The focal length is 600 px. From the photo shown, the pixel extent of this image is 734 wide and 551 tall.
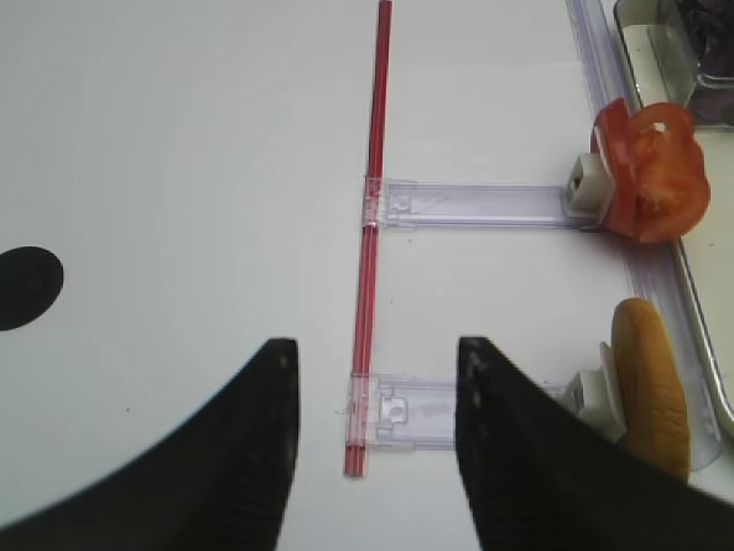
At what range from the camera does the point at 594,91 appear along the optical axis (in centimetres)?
41.8

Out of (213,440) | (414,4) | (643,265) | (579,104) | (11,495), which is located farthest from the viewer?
(414,4)

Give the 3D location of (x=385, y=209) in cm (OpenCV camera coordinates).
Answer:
(1.2, -4.1, 37.3)

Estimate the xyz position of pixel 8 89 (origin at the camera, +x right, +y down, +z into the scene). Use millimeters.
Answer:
(-259, -134, 438)

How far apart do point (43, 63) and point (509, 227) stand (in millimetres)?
361

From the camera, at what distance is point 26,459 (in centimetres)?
31.1

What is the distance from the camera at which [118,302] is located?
34.9cm

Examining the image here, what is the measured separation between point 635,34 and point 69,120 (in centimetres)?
41.1

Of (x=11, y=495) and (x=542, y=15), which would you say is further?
(x=542, y=15)

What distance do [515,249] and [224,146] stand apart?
202 millimetres

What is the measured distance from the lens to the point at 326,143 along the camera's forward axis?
402 mm

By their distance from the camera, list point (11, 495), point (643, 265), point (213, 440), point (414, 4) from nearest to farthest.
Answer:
point (213, 440), point (11, 495), point (643, 265), point (414, 4)

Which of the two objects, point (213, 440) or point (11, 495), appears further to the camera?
point (11, 495)

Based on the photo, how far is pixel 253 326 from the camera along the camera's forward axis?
33.9 centimetres

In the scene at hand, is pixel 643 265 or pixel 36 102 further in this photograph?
pixel 36 102

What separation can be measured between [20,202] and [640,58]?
43.3 centimetres

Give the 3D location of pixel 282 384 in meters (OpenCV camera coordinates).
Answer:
(-0.014, 0.018, 0.101)

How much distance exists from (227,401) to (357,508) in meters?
0.225

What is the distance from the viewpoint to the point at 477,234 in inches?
14.34

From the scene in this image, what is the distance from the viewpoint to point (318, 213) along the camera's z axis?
0.374m

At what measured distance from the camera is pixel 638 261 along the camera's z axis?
0.350m

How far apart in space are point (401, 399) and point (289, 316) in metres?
0.078

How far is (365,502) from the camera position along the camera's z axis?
29.6 cm
